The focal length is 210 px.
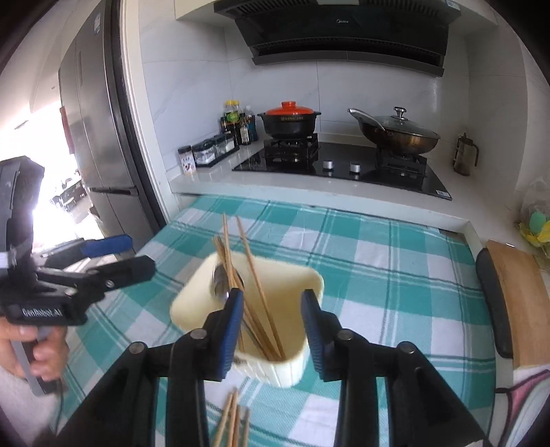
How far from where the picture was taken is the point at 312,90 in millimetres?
824

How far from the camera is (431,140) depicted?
47.1 centimetres

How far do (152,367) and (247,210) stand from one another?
544 mm

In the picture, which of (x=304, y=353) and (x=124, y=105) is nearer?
(x=304, y=353)

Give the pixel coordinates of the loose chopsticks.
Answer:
[234, 423]

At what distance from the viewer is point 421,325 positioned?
27.1 centimetres

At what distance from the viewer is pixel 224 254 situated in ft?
0.95

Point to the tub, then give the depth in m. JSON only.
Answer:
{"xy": [288, 282], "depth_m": 0.270}

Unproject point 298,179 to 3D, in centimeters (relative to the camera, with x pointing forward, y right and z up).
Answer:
(60.3, 8.2, 17.2)

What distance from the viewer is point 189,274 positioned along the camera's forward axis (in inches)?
16.83

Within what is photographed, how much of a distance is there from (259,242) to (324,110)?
78.9cm

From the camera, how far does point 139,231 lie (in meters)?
0.98

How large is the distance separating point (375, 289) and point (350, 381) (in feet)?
1.12

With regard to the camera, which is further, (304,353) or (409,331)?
(409,331)

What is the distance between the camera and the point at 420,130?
48.7cm

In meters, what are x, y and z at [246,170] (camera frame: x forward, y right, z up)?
(0.700, -0.086, 0.233)

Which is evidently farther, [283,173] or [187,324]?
[283,173]

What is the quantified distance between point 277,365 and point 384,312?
0.783 feet

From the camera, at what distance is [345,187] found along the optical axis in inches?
21.38

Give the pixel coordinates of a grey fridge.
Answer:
[93, 137]
